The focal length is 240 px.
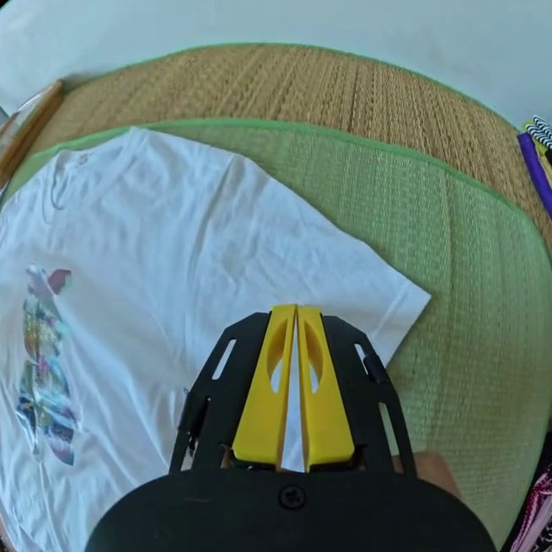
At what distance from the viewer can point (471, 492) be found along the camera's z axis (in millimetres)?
132

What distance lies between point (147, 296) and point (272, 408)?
0.701ft

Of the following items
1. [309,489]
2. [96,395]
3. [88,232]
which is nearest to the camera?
[309,489]

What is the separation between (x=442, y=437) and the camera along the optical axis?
6.37 inches

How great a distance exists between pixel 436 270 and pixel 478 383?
13.1cm

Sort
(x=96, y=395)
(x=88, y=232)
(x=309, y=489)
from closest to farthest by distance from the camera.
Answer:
(x=309, y=489)
(x=96, y=395)
(x=88, y=232)

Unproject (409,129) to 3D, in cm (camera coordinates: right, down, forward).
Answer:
(18.7, -22.3, 28.2)

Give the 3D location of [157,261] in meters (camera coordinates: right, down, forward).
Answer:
(-0.128, -0.019, 0.241)

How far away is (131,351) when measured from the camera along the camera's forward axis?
214mm

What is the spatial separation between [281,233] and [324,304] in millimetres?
83

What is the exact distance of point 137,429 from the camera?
18.8cm

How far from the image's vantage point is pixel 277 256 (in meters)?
0.232

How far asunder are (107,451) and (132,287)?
191 mm

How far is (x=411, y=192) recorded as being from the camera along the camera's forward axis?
0.245 m

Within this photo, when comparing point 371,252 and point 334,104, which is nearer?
point 371,252

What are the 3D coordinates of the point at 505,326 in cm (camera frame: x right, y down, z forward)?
(26.5, 4.7, 19.0)

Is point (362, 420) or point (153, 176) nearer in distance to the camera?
point (362, 420)

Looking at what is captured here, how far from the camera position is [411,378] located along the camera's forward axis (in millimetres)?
185

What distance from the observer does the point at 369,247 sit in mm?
228

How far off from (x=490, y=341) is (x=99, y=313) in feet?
1.453

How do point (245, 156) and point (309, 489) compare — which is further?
point (245, 156)

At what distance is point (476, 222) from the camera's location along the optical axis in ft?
0.763

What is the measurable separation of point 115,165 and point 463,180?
1.606ft
